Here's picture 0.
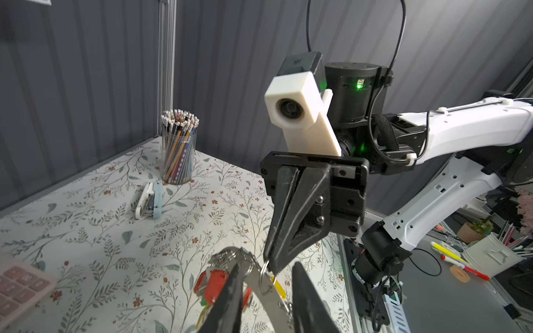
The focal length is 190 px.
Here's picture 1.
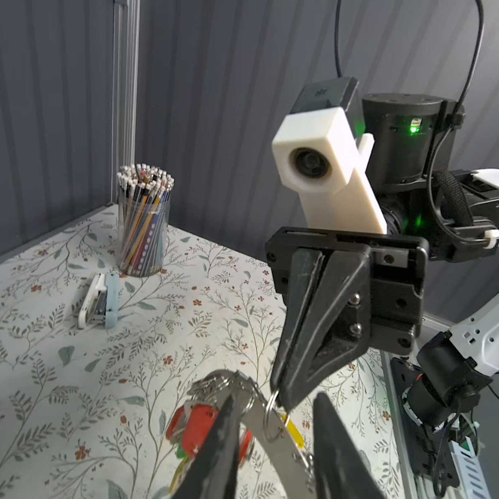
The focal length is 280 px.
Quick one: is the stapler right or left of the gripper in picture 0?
left
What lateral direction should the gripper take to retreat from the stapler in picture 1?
right
